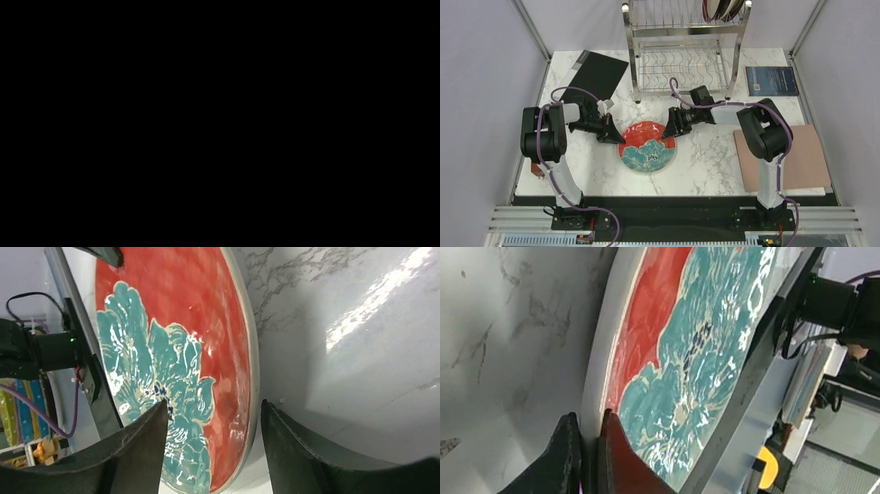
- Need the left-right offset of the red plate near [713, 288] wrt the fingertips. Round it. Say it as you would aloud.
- Six centimetres right.
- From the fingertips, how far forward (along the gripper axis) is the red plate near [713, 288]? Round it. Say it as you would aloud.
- Ten centimetres.
